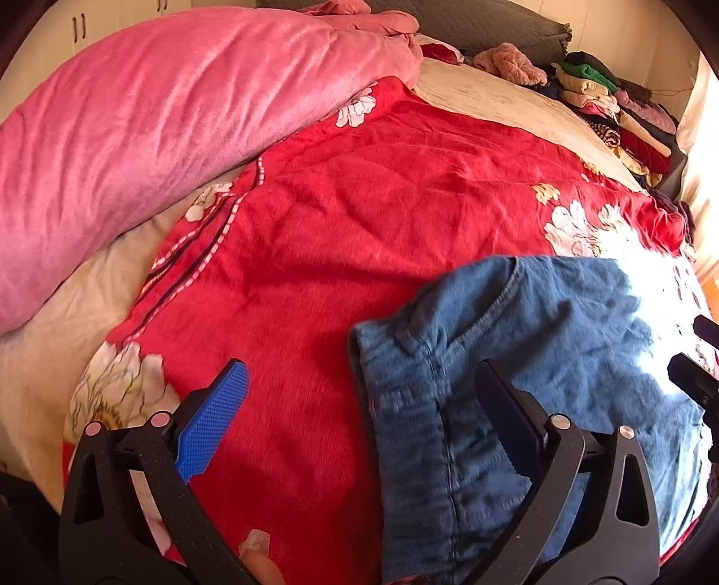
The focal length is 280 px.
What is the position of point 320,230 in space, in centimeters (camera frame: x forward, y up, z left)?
(19.8, 4.1, 2.8)

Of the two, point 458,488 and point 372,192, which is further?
point 372,192

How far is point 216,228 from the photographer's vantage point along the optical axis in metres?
0.190

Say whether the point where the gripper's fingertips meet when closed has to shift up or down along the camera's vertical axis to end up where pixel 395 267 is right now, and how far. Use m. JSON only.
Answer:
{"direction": "up", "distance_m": 0.048}

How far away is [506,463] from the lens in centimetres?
10.7

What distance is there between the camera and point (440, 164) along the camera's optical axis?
0.263 meters

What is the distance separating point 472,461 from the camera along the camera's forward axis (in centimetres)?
10.8

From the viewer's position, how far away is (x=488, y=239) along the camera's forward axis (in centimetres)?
20.8

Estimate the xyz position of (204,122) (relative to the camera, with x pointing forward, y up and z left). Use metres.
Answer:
(0.197, 0.155, 0.144)

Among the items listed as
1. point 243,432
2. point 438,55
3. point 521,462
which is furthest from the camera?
point 438,55

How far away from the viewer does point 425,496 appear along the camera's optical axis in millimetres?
98

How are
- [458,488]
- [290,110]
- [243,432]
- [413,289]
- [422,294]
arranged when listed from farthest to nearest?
[290,110] > [413,289] > [422,294] > [243,432] > [458,488]

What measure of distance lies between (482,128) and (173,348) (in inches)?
18.62

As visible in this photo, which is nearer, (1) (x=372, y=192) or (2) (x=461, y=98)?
(1) (x=372, y=192)

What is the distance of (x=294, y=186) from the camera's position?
0.704 ft

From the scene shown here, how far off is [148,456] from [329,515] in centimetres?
9.4

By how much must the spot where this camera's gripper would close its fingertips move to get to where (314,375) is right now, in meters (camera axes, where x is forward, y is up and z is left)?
(0.015, -0.013, 0.024)

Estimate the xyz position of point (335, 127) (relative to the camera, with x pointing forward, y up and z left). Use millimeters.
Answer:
(323, 211, 30)

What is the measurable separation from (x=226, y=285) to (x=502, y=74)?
1.682 m

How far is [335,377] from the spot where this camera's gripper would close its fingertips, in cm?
2.4

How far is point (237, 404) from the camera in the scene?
98mm

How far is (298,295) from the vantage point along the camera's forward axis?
0.184 m

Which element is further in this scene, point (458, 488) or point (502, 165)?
point (502, 165)

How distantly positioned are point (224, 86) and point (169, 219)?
0.480 ft

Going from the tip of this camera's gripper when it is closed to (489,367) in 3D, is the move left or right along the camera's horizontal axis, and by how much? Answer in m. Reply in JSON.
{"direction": "right", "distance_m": 0.050}

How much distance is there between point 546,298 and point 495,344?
5.7 cm

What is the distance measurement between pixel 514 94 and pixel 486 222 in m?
1.045
